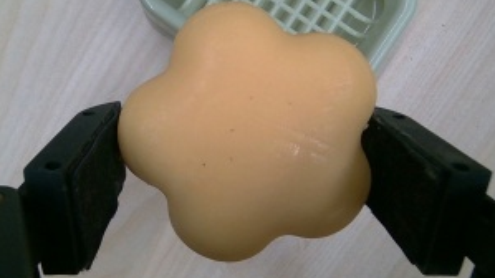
For the orange flower-shaped soap, the width is 5.9 cm.
